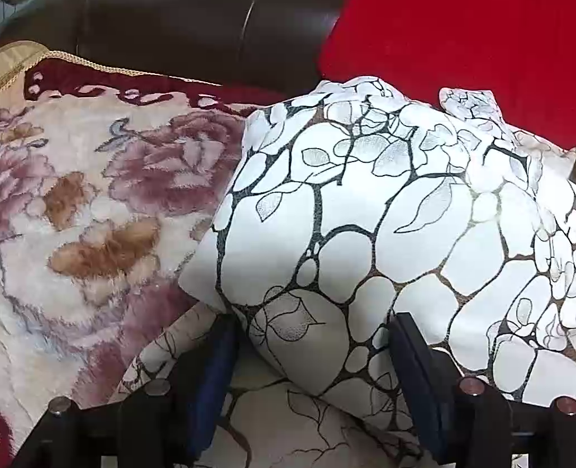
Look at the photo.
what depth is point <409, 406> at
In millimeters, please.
Approx. 83 mm.
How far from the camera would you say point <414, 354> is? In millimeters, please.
Approx. 89 mm.
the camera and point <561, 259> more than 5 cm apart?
Yes.
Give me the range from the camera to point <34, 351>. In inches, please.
Approx. 5.1 in.
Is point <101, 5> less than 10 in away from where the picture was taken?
No.
